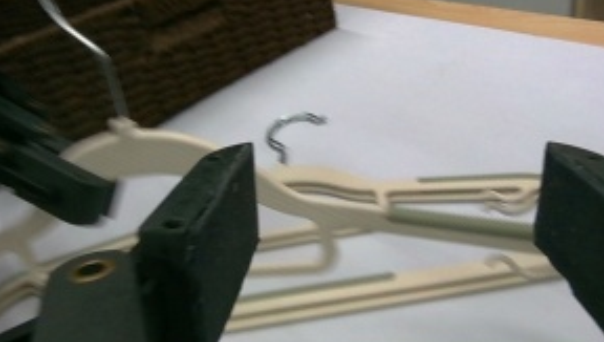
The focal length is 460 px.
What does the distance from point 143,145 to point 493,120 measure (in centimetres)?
25.9

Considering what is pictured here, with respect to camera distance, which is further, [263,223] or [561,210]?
[263,223]

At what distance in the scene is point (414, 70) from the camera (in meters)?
0.44

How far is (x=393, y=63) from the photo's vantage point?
1.499ft

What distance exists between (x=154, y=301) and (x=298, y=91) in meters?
0.40

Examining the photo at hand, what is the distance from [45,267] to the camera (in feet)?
1.13

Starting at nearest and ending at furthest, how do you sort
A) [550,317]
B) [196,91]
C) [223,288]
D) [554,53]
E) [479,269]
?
[223,288] < [550,317] < [479,269] < [554,53] < [196,91]

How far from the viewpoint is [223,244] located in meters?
0.08

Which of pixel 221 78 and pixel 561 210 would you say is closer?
pixel 561 210

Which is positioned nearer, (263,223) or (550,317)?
(550,317)

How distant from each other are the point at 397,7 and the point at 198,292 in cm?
60.2

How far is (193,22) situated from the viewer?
0.46 metres

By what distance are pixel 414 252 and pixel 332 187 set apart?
84mm

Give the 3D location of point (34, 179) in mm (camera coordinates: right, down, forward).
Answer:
(-107, 3, 199)

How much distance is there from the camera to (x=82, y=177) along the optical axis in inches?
7.82

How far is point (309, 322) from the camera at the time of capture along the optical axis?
0.25 metres

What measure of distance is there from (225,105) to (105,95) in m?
0.11

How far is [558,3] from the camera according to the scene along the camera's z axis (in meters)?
1.34

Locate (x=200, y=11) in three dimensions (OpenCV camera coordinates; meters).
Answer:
(-0.100, -0.160, 0.461)

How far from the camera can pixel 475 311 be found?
0.23m

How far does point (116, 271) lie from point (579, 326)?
0.711ft

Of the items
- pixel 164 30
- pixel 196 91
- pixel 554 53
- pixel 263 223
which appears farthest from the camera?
pixel 196 91

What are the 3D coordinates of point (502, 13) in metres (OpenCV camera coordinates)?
(0.249, -0.196, 0.531)
